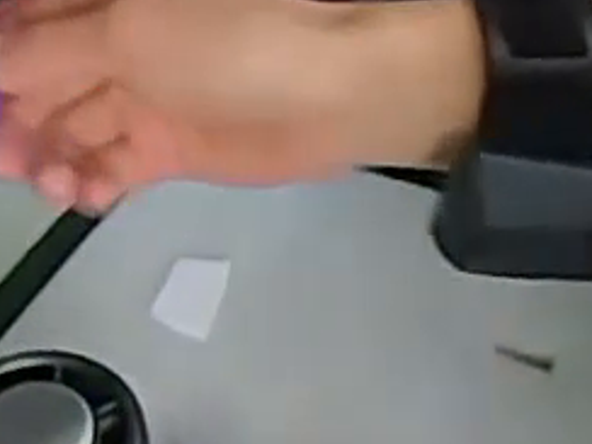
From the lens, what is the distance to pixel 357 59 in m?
0.378

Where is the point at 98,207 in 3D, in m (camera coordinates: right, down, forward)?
(-0.059, -0.004, 0.402)

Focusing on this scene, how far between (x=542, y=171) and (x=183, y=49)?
0.340 feet

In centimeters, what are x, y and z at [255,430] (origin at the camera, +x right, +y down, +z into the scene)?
(-1.2, 6.3, 42.1)

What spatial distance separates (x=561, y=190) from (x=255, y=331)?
0.366ft

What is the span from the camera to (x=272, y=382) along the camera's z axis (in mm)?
421

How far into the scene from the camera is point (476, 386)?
0.421m

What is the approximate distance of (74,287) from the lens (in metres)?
0.431

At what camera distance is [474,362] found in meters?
0.426

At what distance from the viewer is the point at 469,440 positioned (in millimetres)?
409

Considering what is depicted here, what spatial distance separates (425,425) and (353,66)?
0.367 ft

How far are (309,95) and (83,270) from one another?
0.104 m

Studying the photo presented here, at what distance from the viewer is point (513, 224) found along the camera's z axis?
36.7cm

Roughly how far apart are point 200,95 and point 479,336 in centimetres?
11.9

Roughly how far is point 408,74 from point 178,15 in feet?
0.218

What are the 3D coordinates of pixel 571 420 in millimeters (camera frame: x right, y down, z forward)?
(81, 58, 411)

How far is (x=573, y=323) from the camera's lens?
0.425m

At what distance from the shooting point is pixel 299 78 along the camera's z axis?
38.0cm
